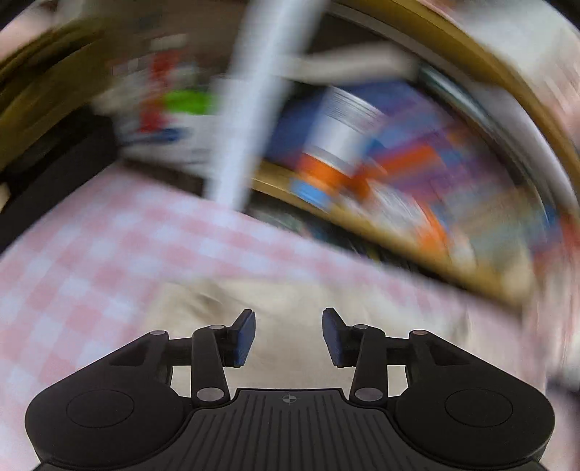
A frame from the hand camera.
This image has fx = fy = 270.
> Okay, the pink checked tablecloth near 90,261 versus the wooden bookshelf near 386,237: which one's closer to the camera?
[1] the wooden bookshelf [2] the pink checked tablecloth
[2] the pink checked tablecloth
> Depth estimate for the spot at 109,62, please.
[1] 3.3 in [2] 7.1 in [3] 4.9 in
[2] 7.1 in
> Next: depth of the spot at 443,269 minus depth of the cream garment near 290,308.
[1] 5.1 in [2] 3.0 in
[1] 5.1 in
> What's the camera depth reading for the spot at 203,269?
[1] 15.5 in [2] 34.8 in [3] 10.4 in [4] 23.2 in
[3] 10.4 in
